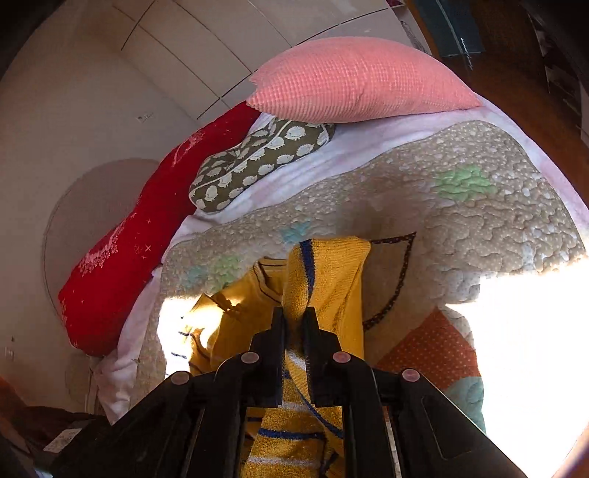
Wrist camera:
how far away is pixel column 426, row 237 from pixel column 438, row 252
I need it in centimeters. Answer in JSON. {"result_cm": 2.1}
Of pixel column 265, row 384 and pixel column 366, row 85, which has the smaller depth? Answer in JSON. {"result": "pixel column 265, row 384"}
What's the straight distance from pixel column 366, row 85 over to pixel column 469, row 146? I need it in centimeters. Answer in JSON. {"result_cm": 17.2}
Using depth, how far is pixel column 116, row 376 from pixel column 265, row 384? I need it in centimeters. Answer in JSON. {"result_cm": 77.8}
